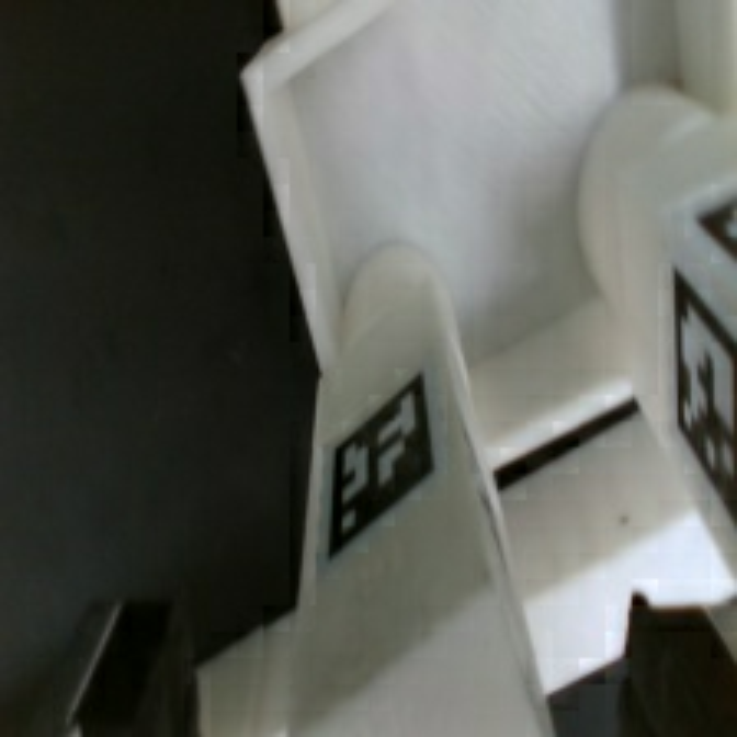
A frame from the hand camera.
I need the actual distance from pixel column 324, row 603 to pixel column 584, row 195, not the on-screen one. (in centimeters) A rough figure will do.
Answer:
10
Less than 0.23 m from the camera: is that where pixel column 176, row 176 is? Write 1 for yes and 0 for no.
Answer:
1
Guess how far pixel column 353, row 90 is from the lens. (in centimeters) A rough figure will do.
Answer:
13
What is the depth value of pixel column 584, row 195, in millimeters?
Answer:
138
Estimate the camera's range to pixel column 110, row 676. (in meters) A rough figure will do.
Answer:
0.07
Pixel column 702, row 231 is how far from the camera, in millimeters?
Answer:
93
